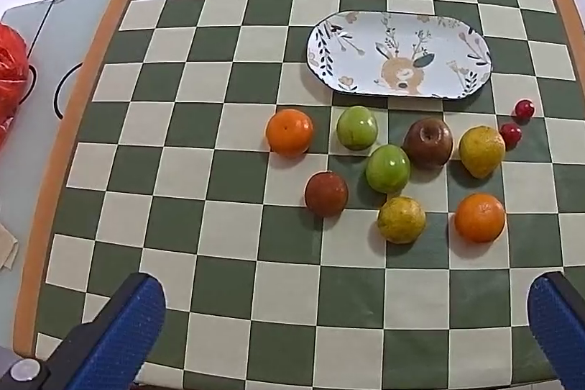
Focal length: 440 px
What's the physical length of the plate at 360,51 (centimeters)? Roughly 28.1 cm.
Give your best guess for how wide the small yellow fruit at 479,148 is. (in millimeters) Roughly 64 mm.
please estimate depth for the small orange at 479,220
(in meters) Roughly 0.514 m.
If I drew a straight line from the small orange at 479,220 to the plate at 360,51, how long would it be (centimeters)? Roughly 31.3 cm.
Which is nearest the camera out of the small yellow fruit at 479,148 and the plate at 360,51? The small yellow fruit.
